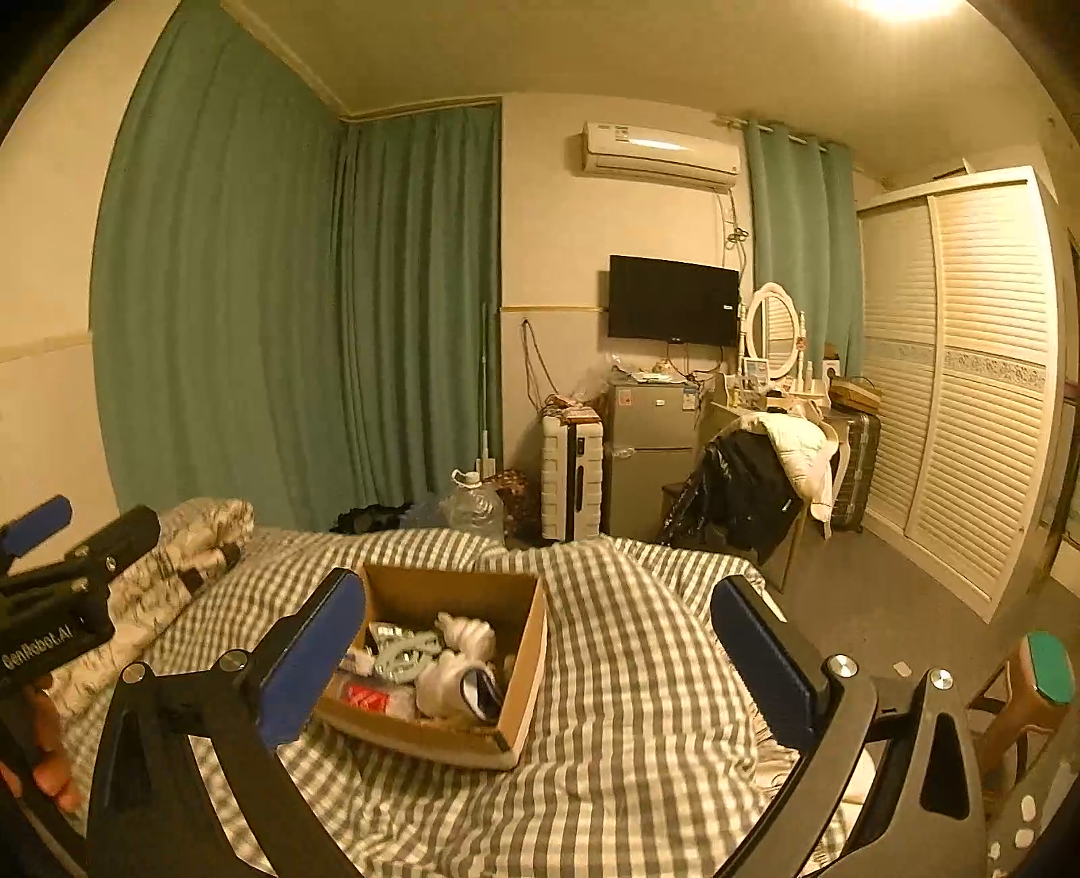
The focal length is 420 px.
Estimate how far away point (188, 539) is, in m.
0.53
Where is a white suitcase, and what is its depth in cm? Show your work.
Position in the image: (572, 477)
Edges: (541, 478), (601, 478)
Apparent size = 601 - 541 = 60 px
Real size ~ 27.6 cm
Depth = focal length * real size / apparent size = 420 * 27.6 / 60 = 193.2 cm
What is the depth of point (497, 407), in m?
2.29
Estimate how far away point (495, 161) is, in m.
1.93
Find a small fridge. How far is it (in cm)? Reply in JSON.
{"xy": [650, 449], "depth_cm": 191.7}
